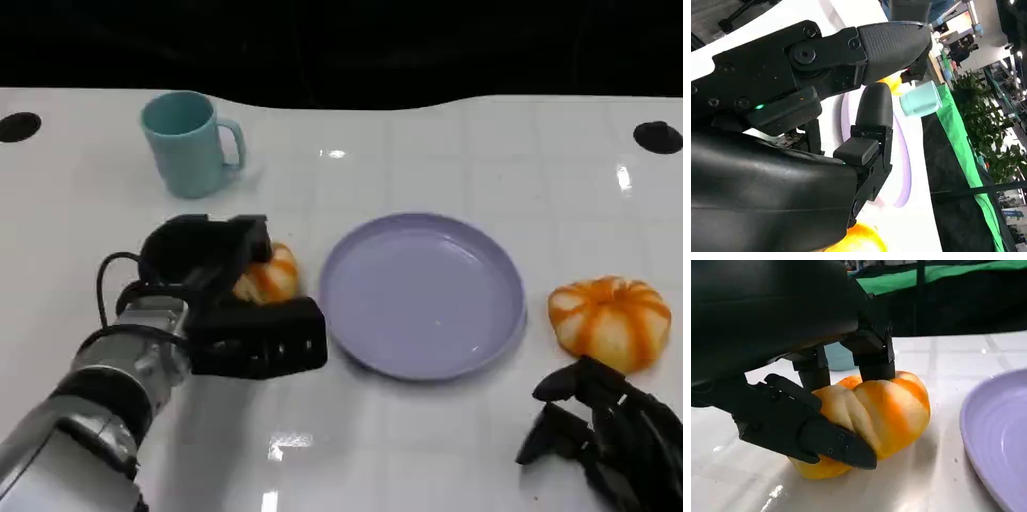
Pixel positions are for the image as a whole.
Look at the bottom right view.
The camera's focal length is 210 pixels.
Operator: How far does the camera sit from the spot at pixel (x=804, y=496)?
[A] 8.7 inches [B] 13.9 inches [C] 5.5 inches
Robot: [C] 5.5 inches
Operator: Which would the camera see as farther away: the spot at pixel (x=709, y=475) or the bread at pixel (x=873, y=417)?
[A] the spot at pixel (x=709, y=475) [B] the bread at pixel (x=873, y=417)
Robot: [A] the spot at pixel (x=709, y=475)
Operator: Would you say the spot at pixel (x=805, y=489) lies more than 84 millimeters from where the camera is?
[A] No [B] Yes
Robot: [B] Yes
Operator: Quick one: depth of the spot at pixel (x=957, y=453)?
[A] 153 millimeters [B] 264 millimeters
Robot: [A] 153 millimeters
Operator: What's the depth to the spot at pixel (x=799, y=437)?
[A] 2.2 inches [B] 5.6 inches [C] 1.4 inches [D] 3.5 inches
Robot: [D] 3.5 inches
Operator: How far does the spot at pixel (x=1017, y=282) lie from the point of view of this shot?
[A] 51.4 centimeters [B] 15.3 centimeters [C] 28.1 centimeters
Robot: [A] 51.4 centimeters
